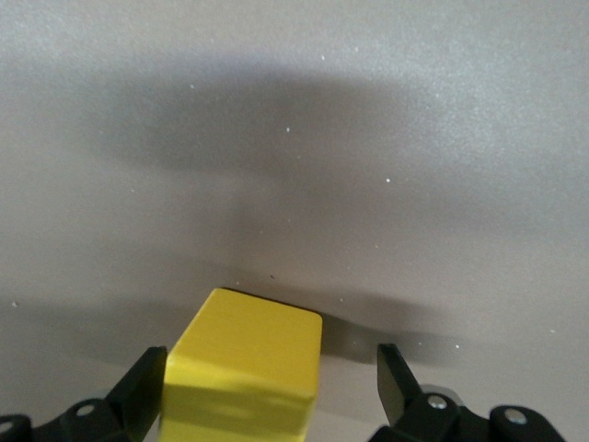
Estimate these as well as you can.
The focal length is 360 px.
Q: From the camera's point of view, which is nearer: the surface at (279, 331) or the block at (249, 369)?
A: the block at (249, 369)
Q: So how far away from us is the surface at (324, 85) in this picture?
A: 0.128m
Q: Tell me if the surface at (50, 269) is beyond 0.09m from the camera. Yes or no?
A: yes
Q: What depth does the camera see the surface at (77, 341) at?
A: 0.178m
